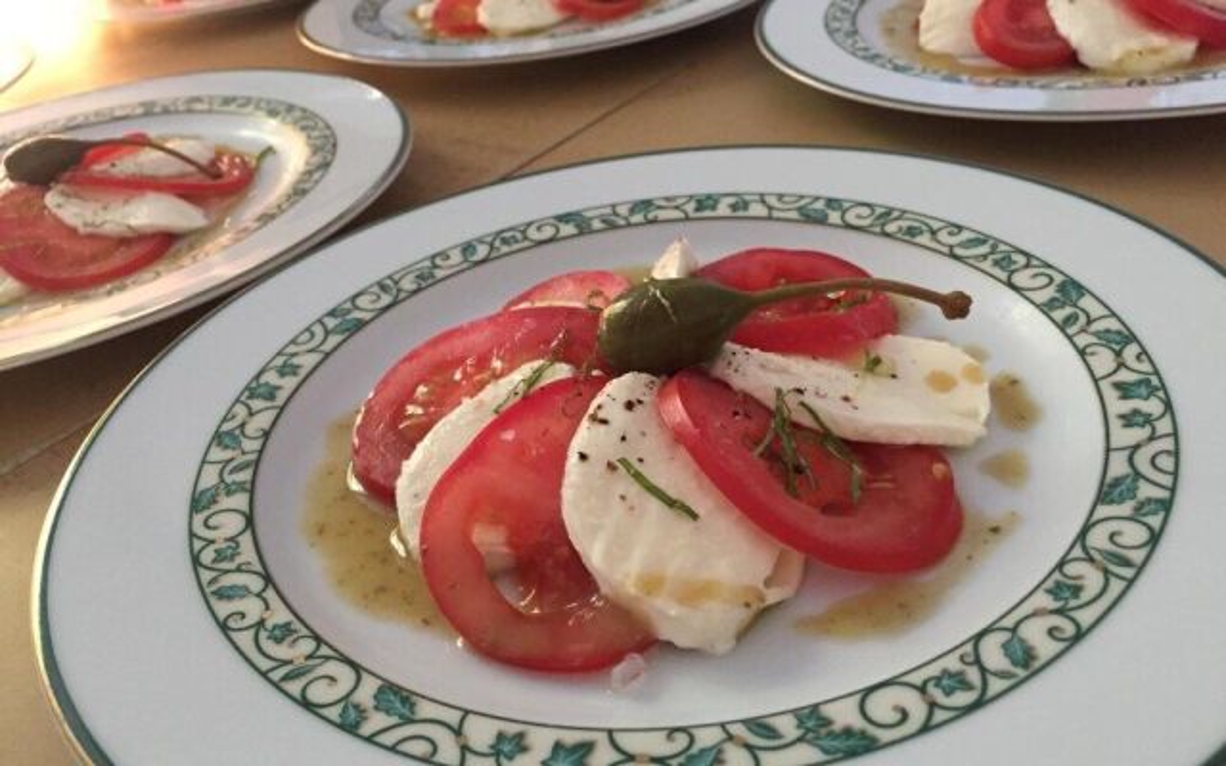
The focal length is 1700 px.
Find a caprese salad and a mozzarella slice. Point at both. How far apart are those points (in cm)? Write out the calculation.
Caprese salad: at (667, 454), depth ≈ 33.2 cm
Mozzarella slice: at (659, 537), depth ≈ 32.1 cm
Offset in the image plane ≈ 1.5 cm
Depth offset = 33.2 - 32.1 = 1.1 cm
Distance = √(offset in the image plane² + depth offset²) = √(1.5² + 1.1²) = 1.9 cm
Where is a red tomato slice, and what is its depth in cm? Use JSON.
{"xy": [824, 514], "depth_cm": 32.6}
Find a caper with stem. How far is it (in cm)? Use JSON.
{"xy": [713, 316], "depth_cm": 34.1}
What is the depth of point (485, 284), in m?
0.428
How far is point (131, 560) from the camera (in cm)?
33.8
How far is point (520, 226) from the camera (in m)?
0.437
